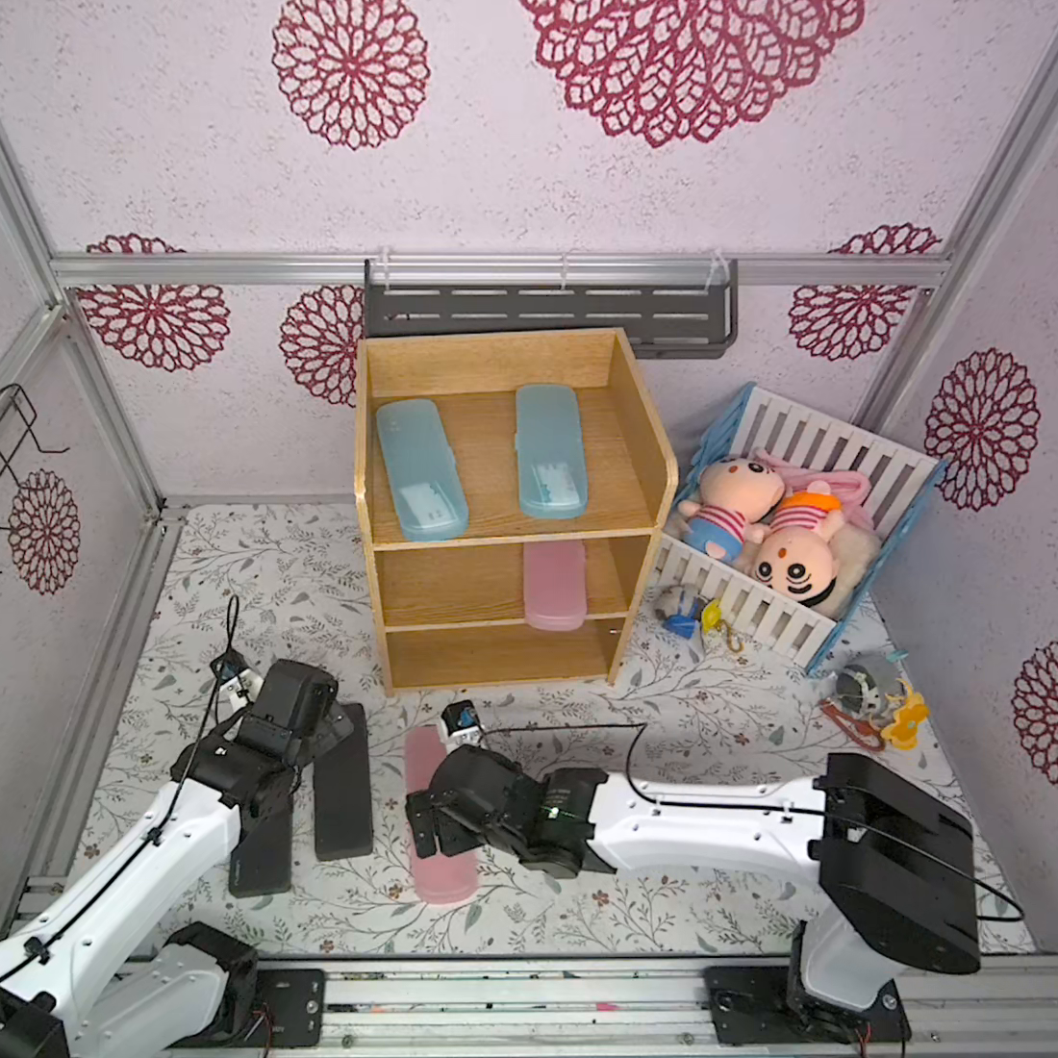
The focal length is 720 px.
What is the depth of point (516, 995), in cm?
76.8
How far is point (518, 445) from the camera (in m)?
0.829
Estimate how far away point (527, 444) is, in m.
0.831
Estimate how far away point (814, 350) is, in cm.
108.2
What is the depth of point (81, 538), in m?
1.066
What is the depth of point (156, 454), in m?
1.214
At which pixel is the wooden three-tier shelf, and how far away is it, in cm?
(452, 617), 87.7 cm
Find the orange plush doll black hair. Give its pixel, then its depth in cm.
(806, 552), 98.5 cm
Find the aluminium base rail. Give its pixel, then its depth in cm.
(437, 1012), 77.0 cm
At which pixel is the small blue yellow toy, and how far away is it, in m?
(704, 615), 1.040 m
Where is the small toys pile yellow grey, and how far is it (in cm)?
(869, 716), 96.4 cm
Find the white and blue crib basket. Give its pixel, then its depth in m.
(784, 510), 1.046 m
